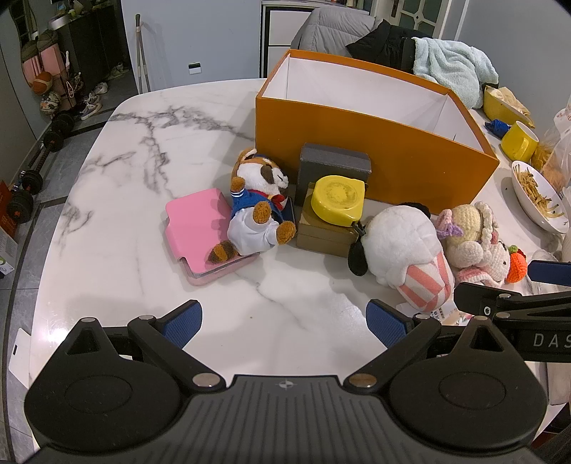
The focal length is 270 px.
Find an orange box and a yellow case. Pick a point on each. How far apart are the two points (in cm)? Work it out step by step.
Orange box: at (429, 152), depth ≈ 24.9 cm
Yellow case: at (338, 198), depth ≈ 24.1 cm
Difference across the image ≈ 12.2 cm
Depth difference = 24.9 - 24.1 = 0.8 cm
Straight-line distance = √(difference across the image² + depth difference²) = √(12.2² + 0.8²) = 12.2 cm
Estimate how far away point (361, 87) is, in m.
0.39
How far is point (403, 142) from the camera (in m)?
0.25
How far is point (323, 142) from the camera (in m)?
0.27
